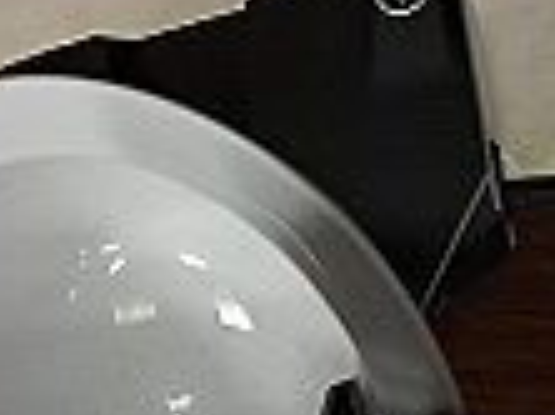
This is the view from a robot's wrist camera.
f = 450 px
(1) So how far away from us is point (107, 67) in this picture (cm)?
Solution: 57.4 cm
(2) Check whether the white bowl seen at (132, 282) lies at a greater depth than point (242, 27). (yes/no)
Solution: No
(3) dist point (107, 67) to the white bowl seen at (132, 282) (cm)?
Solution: 47.7 cm
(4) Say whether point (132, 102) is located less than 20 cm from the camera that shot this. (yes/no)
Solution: Yes
